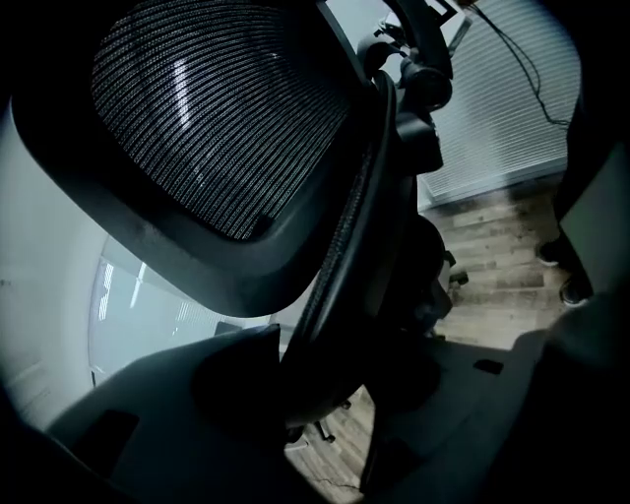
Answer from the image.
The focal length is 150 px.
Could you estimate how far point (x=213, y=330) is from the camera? ~114.9 cm
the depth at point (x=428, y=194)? ~88.1 cm
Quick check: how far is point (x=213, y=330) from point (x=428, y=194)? ~214.4 cm
